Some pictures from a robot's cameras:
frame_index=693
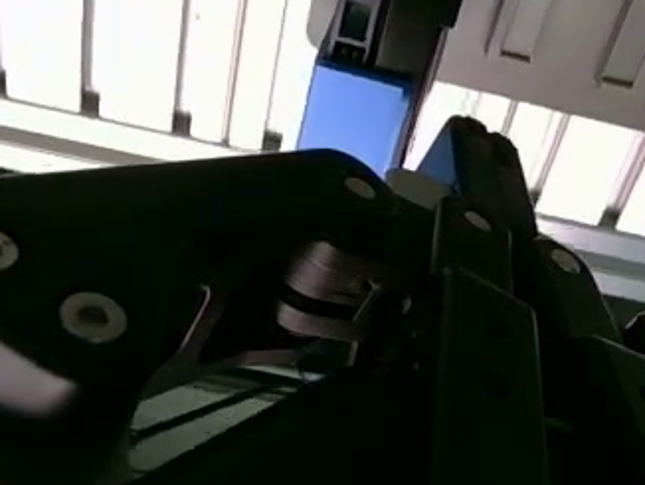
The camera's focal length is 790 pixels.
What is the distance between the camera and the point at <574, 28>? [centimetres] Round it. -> 29
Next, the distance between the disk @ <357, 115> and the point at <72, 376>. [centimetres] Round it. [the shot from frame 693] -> 11
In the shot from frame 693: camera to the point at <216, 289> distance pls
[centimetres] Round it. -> 10
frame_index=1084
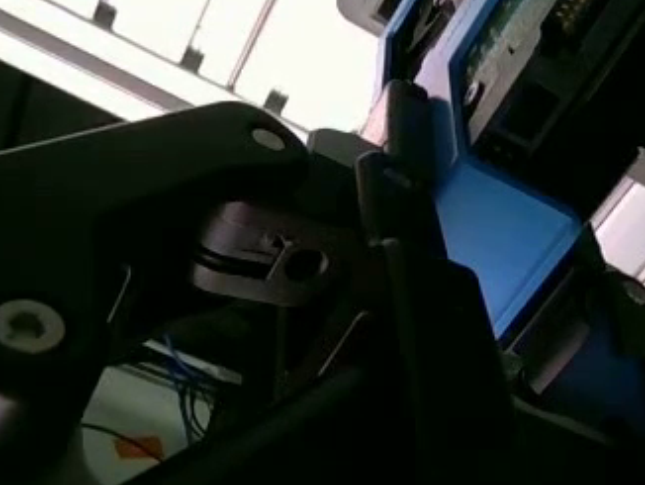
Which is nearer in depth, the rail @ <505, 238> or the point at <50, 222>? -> point at <50, 222>
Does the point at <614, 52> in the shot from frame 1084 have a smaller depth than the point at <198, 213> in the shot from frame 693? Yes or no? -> No
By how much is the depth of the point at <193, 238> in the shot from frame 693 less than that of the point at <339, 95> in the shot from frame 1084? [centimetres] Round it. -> 25
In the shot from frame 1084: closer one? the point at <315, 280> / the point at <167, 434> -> point at <315, 280>
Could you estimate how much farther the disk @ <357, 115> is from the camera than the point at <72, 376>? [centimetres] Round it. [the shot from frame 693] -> 9
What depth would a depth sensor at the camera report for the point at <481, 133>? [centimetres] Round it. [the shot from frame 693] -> 15
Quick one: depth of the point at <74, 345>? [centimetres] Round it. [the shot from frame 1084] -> 7
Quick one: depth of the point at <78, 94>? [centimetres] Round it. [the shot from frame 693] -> 35
